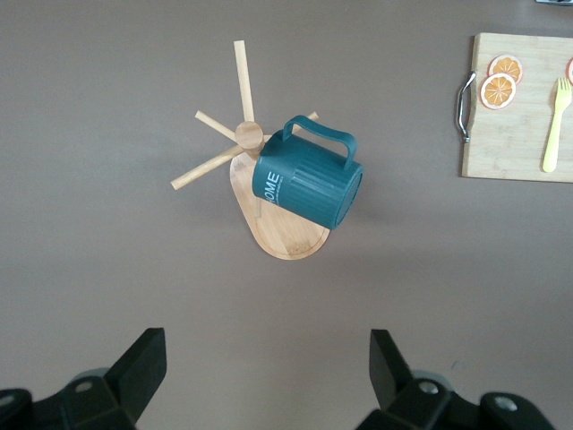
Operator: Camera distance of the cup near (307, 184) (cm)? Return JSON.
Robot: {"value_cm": 34.2}
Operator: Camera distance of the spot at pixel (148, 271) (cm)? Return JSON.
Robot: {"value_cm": 60.0}
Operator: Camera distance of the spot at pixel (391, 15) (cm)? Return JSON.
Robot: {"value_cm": 57.4}
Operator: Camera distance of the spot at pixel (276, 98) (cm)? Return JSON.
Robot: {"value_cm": 58.0}
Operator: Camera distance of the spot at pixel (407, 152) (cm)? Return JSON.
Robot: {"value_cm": 60.0}
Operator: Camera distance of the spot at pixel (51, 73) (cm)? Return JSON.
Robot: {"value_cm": 55.8}
